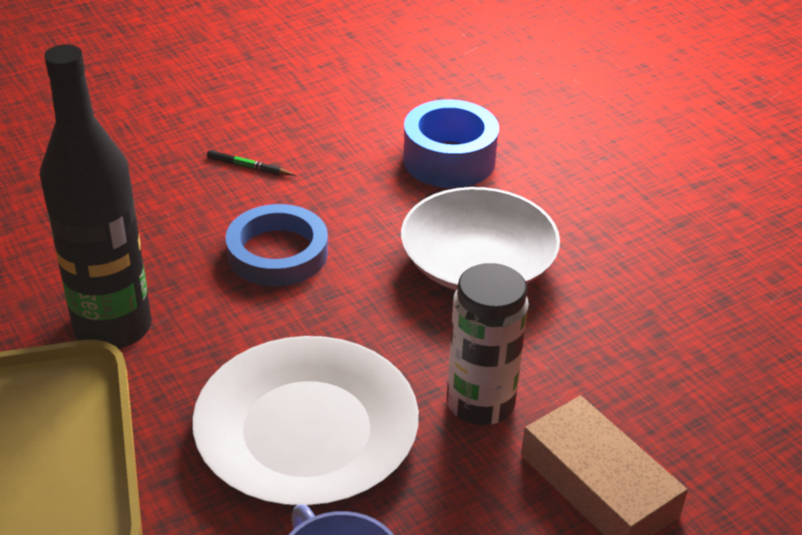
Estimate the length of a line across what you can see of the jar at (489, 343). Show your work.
Actual size ≈ 6.1 cm
Endpoints: (450, 341), (522, 346)
Size in the image = √((522 − 450)² + (346 − 341)²) = 72 px
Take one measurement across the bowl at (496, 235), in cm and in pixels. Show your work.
Actual size ≈ 16.0 cm
Endpoints: (403, 243), (557, 230)
Size in the image = √((557 − 403)² + (243 − 230)²) = 155 px
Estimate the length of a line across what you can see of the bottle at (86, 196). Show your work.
Actual size ≈ 7.4 cm
Endpoints: (46, 205), (131, 188)
Size in the image = √((131 − 46)² + (205 − 188)²) = 87 px
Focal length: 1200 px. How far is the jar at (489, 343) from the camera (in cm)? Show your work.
Distance from the camera = focal length × actual size ÷ size in the image = 1200 × 6.1 ÷ 72 = 101.7 cm
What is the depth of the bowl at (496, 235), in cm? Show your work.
Distance from the camera = focal length × actual size ÷ size in the image = 1200 × 16.0 ÷ 155 = 123.9 cm
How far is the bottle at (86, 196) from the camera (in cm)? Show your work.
Distance from the camera = focal length × actual size ÷ size in the image = 1200 × 7.4 ÷ 87 = 102.1 cm
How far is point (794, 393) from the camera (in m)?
1.120
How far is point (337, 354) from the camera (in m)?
1.121
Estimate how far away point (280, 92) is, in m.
1.489
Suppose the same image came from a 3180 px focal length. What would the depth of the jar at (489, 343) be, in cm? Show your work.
Distance from the camera = focal length × actual size ÷ size in the image = 3180 × 6.1 ÷ 72 = 269.4 cm
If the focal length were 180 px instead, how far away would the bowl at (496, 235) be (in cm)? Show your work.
Distance from the camera = focal length × actual size ÷ size in the image = 180 × 16.0 ÷ 155 = 18.6 cm
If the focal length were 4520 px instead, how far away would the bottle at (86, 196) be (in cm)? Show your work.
Distance from the camera = focal length × actual size ÷ size in the image = 4520 × 7.4 ÷ 87 = 384.5 cm
